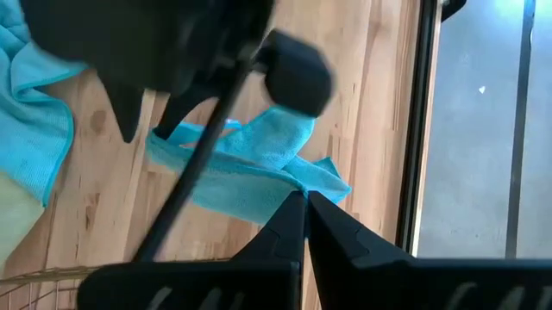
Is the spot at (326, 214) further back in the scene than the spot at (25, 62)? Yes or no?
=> no
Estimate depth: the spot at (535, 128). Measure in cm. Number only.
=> 162.1
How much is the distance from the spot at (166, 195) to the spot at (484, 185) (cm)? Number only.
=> 169.5
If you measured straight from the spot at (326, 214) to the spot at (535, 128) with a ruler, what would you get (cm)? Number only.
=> 214.0
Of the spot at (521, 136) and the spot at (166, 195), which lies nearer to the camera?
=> spot at (166, 195)
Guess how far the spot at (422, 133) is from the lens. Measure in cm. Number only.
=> 47.8
